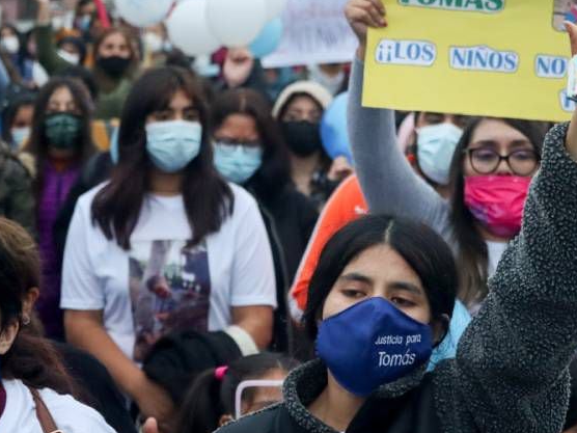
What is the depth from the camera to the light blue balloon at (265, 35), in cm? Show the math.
Opposite edges: (282, 20), (253, 57)
Actual size parallel to the image plane ~ 36.0 cm
Size in pixels = sqrt((282 - 253)**2 + (57 - 20)**2) = 47 px
Focal length ~ 1600 px
Distance = focal length * actual size / size in pixels = 1600 * 36.0 / 47 = 1225.5 cm
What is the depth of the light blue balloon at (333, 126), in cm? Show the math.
Opposite edges: (344, 91), (348, 161)
Actual size parallel to the image plane ~ 34.0 cm
Size in pixels = sqrt((348 - 344)**2 + (161 - 91)**2) = 70 px
Distance = focal length * actual size / size in pixels = 1600 * 34.0 / 70 = 777.1 cm
